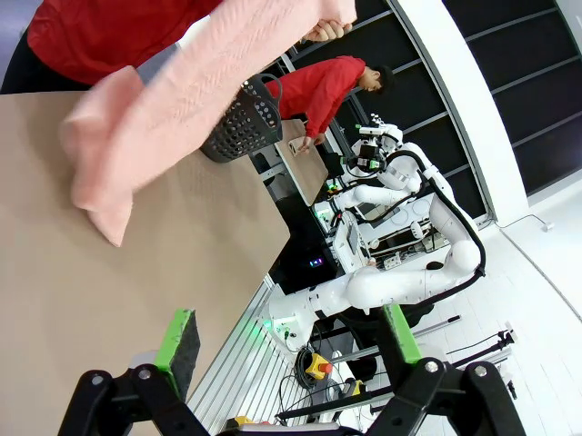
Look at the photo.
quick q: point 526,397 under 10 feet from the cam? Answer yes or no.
Yes
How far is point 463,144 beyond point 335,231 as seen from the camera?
6.9 feet
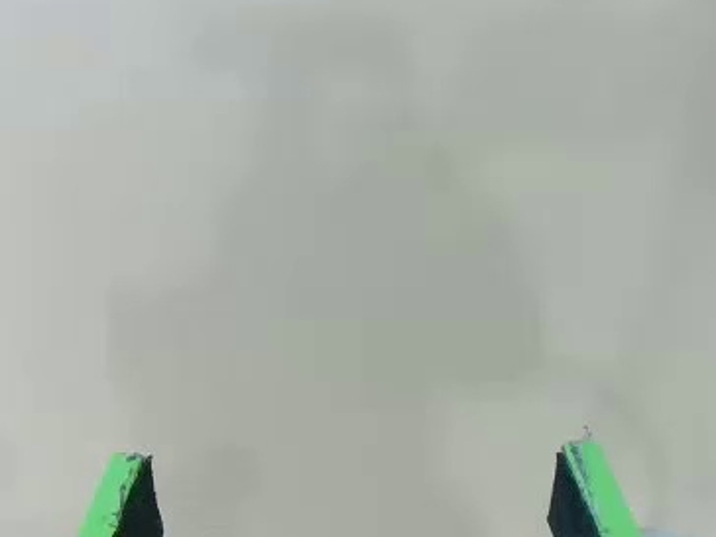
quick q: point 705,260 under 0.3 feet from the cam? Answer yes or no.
No
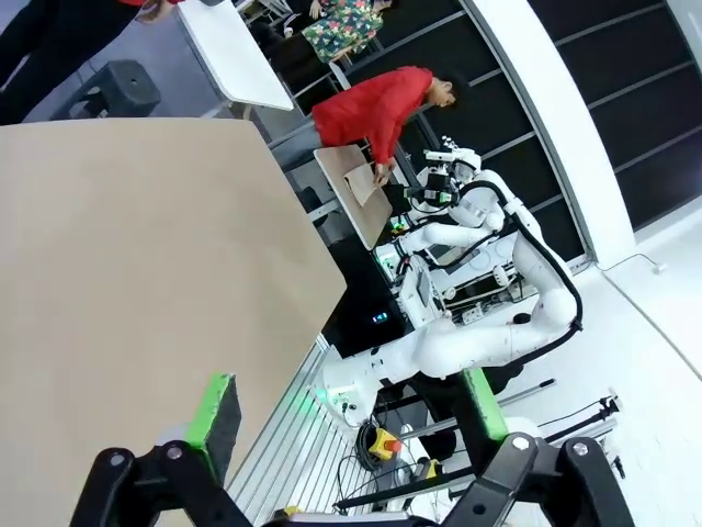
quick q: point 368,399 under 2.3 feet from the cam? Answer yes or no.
No
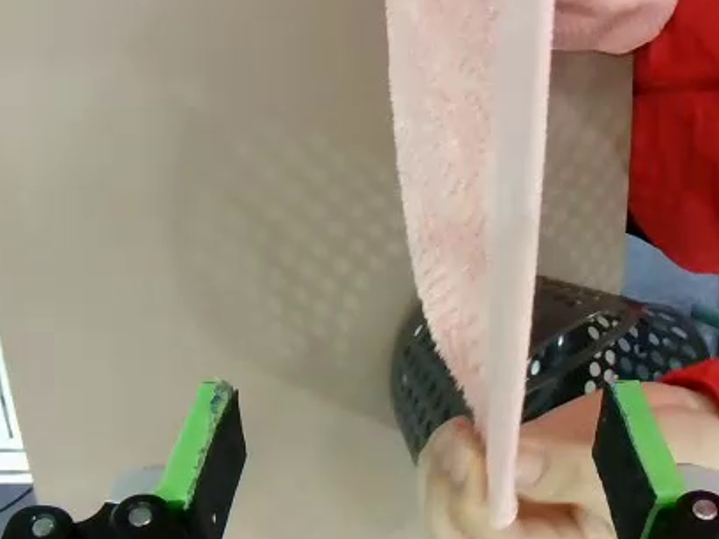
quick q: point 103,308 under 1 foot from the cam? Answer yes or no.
No
